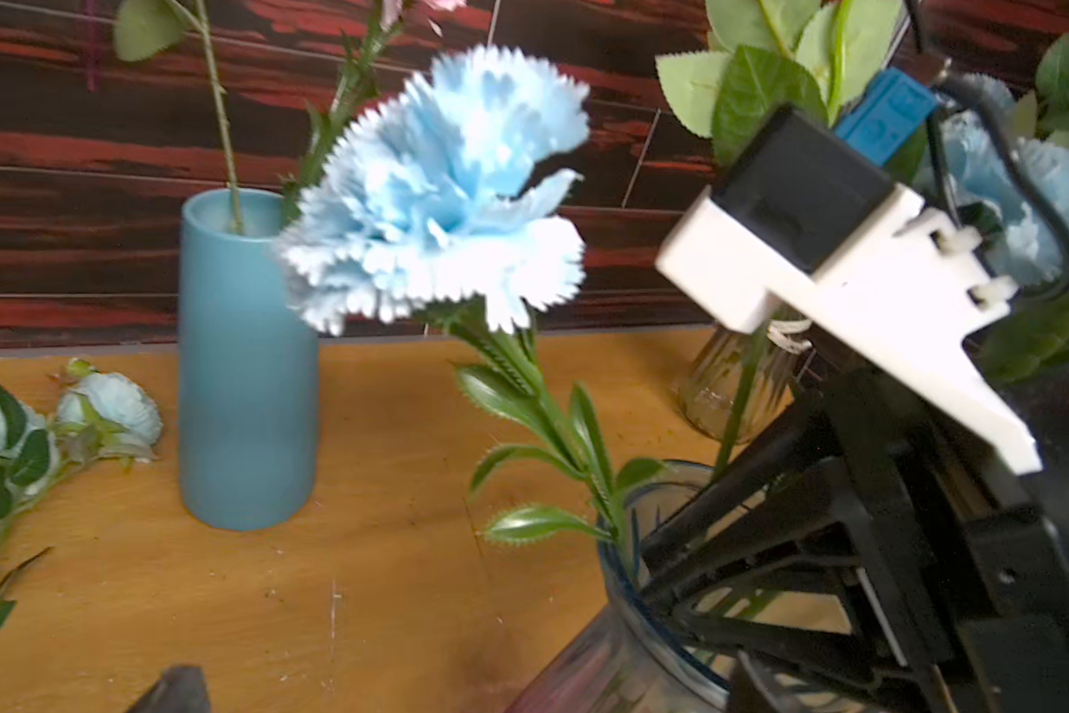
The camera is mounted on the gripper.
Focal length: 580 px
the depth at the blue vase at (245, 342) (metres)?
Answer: Maybe 0.347 metres.
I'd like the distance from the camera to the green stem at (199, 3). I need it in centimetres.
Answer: 33.0 centimetres from the camera.
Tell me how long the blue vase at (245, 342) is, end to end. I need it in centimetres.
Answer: Roughly 22.0 centimetres at its longest.
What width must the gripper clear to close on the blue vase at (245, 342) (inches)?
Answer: Something like 3.2 inches.
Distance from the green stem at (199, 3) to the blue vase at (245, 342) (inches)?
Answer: roughly 7.2 inches
